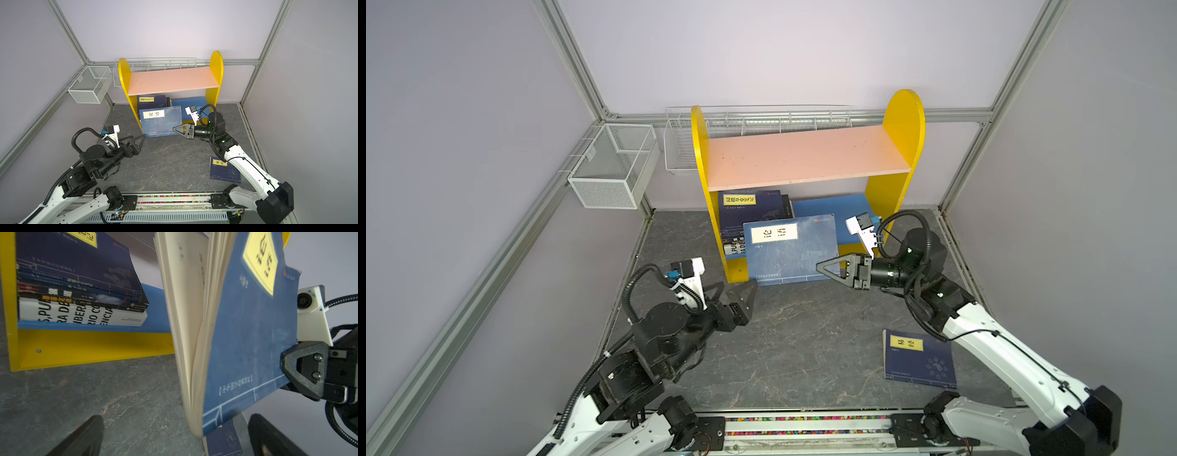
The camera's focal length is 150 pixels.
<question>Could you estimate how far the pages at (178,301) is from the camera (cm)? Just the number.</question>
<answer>8.3</answer>
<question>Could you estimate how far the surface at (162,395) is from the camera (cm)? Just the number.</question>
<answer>48.8</answer>
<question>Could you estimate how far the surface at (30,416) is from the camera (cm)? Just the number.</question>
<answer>27.2</answer>
